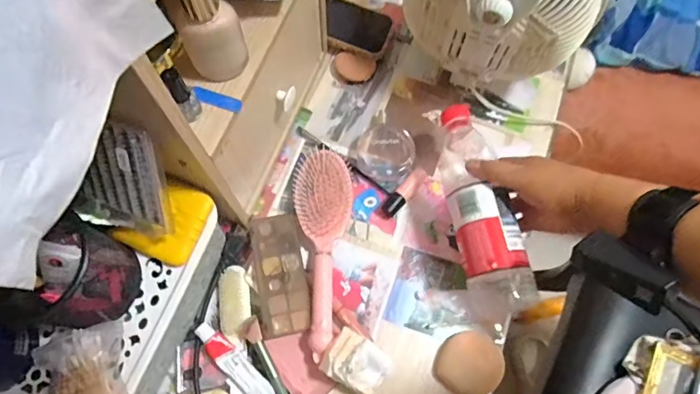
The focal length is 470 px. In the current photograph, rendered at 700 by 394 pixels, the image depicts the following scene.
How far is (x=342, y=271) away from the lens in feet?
1.732

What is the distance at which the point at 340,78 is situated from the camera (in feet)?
1.948

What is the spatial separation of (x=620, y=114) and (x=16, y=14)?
868mm

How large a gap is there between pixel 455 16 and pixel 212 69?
0.245m

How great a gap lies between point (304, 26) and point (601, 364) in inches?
26.15

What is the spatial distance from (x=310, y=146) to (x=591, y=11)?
32.5cm

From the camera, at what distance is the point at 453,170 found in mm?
541

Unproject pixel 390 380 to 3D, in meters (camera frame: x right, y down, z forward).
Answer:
(0.043, 0.192, 0.493)

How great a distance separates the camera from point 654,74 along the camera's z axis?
0.785 meters

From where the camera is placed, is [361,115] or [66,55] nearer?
[66,55]

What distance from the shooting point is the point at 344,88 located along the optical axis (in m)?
0.595

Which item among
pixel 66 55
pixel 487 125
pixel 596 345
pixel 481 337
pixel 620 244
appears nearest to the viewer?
pixel 66 55

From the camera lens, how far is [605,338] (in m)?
0.747

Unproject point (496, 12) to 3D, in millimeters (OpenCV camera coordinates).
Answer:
(134, -169, 431)

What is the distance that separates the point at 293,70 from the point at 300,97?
6.2 cm

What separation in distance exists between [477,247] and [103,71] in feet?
1.157

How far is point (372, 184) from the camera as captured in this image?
55.7cm

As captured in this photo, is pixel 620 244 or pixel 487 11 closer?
pixel 620 244

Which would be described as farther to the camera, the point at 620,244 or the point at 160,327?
the point at 160,327

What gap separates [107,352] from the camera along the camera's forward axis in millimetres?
397

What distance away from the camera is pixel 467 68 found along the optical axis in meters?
0.535

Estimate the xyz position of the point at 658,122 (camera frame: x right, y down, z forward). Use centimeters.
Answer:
(52.2, -12.5, 79.6)

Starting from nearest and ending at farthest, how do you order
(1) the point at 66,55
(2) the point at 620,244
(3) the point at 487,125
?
(1) the point at 66,55 < (2) the point at 620,244 < (3) the point at 487,125
